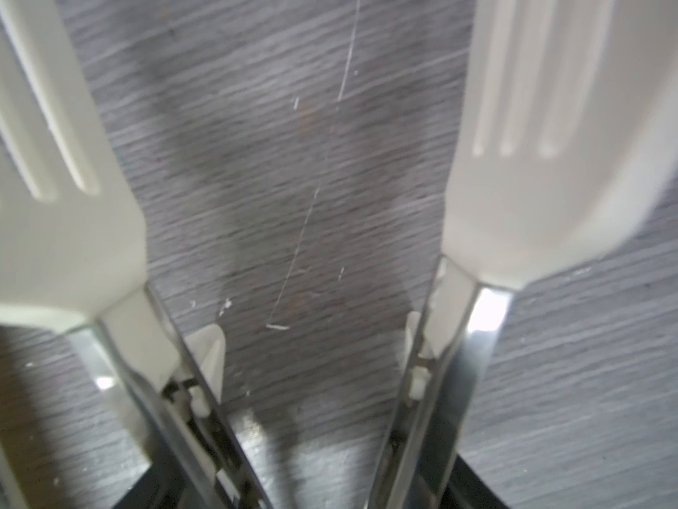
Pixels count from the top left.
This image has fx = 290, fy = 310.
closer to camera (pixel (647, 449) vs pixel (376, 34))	pixel (376, 34)
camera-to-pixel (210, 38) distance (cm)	7.9
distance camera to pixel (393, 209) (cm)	9.1
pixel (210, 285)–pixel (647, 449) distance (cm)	15.9
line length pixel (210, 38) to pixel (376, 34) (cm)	4.8
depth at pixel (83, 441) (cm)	8.8
